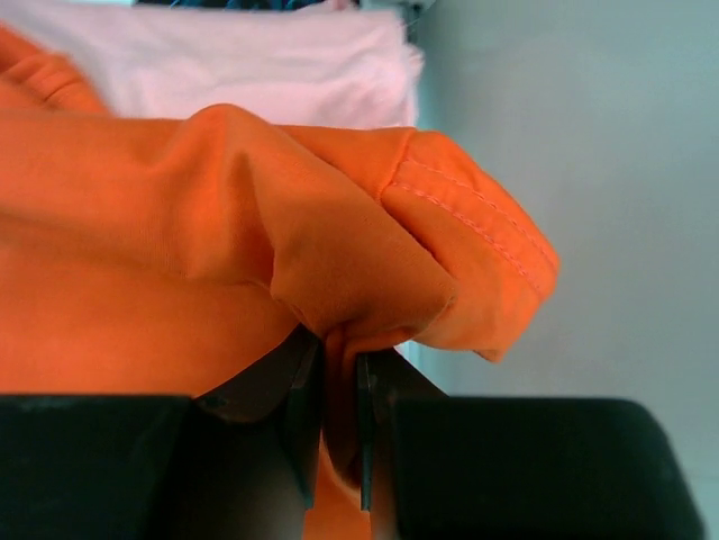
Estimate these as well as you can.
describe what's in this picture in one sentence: A close-up of a dark two-finger gripper with bunched orange cloth between its tips, with pale pink fabric behind and a plain light grey surface on the right.
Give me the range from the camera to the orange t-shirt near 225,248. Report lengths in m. approximately 0.133 meters
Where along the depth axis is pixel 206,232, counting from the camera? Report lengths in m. approximately 0.134 meters
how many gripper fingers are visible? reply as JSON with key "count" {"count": 2}
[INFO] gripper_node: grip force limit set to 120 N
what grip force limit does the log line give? The grip force limit is set to 120 N.
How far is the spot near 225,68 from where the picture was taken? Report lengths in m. approximately 0.199 meters
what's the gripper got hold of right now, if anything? It's pinching a fold of orange fabric.
